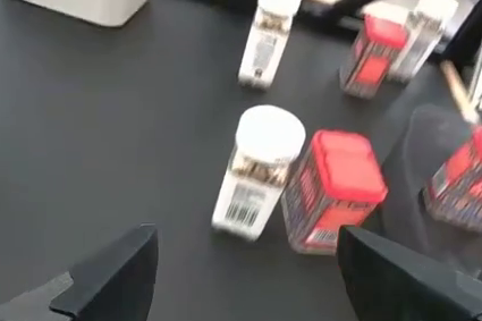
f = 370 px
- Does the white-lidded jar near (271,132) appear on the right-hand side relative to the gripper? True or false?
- true
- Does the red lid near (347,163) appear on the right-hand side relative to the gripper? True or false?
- true
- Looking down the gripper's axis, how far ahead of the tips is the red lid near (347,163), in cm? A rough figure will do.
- 17 cm from the fingertips.
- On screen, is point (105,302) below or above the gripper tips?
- Point (105,302) appears below the gripper tips in the photo.
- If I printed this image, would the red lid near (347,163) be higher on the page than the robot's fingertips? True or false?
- True.
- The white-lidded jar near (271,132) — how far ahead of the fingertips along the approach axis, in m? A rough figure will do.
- It's 0.14 m.
